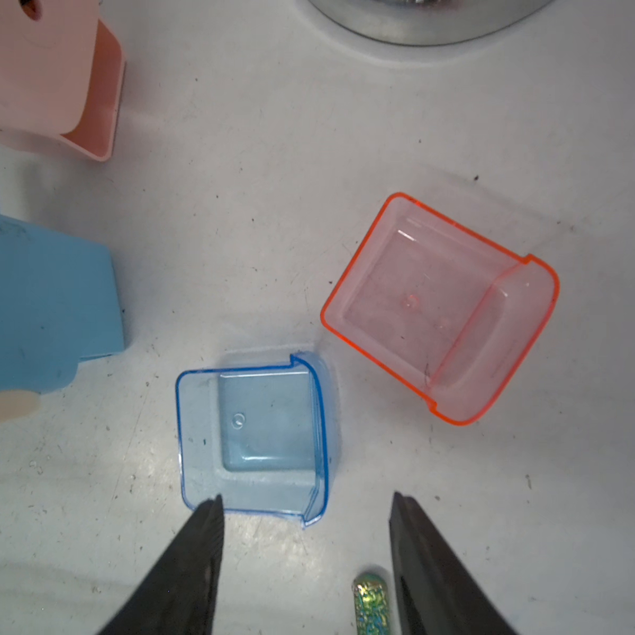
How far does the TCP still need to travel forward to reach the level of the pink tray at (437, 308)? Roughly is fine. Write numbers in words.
seven centimetres
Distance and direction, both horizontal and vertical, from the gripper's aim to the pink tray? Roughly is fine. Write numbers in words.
right by five centimetres, then up by two centimetres
